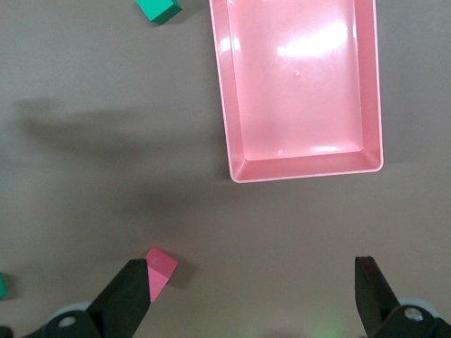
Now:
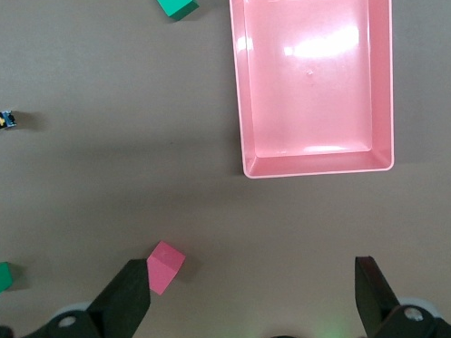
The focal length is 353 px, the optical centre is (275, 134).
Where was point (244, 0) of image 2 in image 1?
[228, 1]
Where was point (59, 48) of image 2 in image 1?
[43, 56]
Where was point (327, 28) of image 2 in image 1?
[312, 27]
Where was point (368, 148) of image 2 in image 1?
[359, 148]
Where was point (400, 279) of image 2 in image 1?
[396, 280]
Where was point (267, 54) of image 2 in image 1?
[252, 56]
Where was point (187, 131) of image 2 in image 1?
[175, 136]
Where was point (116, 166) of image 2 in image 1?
[105, 173]
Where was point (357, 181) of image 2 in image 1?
[348, 182]
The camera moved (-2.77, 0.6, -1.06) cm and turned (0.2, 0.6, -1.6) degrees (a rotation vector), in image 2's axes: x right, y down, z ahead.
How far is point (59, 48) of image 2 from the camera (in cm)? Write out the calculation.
In image 1: (43, 56)
Lens distortion: small
Corrected for the turn = (43, 56) rotated by (-0.2, -0.6, 1.6) degrees = (40, 50)
Shift in x = 40 - 59 = -19 px
Pixels from centre = 40 - 275 = -235 px
Depth = (focal length × move right - pixels from centre × move ahead) / shift = (353 × (-2.77) - (-235) × (-1.06)) / (-19) = (-977.81 - 249.1) / (-19) = -1226.91 / (-19) = 64.6 cm
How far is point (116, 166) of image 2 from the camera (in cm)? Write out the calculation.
In image 1: (105, 173)
Lens distortion: small
Corrected for the turn = (105, 173) rotated by (-0.2, -0.6, 1.6) degrees = (99, 170)
Shift in x = 99 - 116 = -17 px
Pixels from centre = 99 - 275 = -176 px
Depth = (focal length × move right - pixels from centre × move ahead) / shift = (353 × (-2.77) - (-176) × (-1.06)) / (-17) = (-977.81 - 186.56) / (-17) = -1164.37 / (-17) = 68.5 cm
